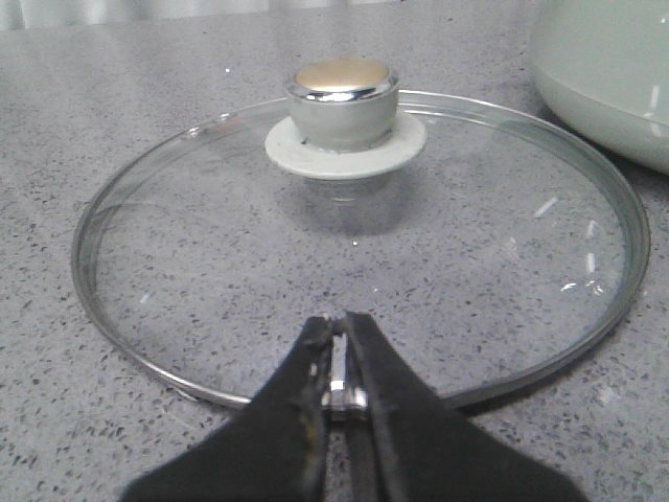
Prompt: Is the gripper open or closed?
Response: Closed, or nearly closed

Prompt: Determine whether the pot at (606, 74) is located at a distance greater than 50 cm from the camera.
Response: No.

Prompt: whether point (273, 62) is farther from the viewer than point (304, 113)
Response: Yes.

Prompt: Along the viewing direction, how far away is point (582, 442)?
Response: Around 14 cm.

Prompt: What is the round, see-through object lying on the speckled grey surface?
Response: It is a glass lid with a knob on top.

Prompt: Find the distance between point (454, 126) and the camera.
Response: 31 cm from the camera.

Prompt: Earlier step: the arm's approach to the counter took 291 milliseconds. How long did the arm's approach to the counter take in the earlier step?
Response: 291 milliseconds

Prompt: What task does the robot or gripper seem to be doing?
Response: It seems to be getting ready to pick up the lid, perhaps to put it on a pot.

